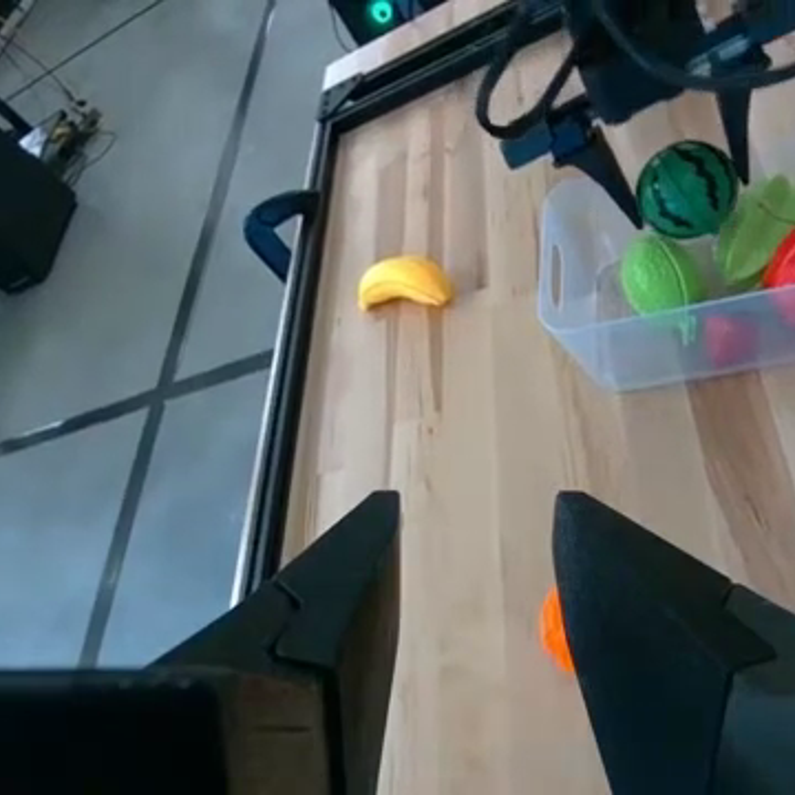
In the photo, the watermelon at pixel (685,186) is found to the right of the gripper.
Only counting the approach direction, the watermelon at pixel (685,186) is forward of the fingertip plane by fourteen inches.
